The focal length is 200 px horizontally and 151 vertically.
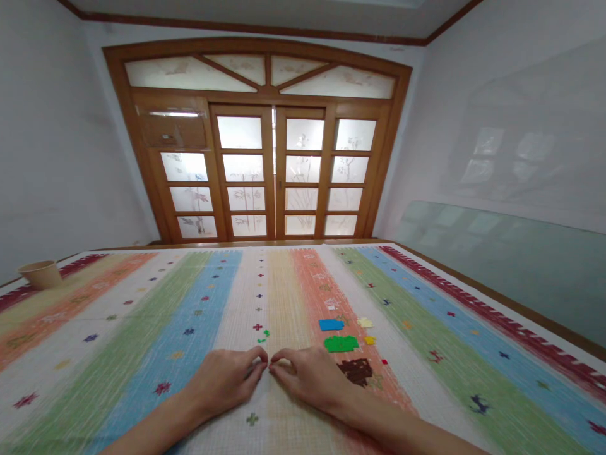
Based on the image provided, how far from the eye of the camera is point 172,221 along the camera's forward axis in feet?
7.499

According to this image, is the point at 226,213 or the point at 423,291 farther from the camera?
the point at 226,213

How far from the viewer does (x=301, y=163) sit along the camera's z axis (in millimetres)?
2119

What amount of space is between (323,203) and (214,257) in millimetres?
1839

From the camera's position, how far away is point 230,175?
2.100 meters

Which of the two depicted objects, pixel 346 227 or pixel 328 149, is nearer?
pixel 328 149

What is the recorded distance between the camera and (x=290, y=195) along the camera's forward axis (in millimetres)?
2290

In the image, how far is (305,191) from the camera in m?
2.340

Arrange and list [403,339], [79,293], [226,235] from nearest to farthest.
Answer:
1. [403,339]
2. [79,293]
3. [226,235]

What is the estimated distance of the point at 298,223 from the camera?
2.534 meters

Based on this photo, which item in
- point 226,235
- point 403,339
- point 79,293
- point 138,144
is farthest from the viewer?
point 226,235

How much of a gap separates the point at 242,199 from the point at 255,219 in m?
0.363

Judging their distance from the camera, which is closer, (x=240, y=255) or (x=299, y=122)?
(x=240, y=255)

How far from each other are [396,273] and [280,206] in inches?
72.52

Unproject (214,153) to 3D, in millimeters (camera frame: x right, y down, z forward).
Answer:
(-895, -992, 1921)

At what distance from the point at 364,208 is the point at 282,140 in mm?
1416

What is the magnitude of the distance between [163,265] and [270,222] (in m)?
1.810

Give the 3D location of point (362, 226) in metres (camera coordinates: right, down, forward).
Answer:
(0.788, -0.019, 2.670)

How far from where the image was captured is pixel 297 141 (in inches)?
78.49

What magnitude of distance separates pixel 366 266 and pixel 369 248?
217mm

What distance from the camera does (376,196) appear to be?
2491 mm

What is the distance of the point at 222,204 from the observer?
2267mm

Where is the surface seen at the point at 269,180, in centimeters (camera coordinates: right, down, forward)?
(-37.8, -70.8, 219.8)
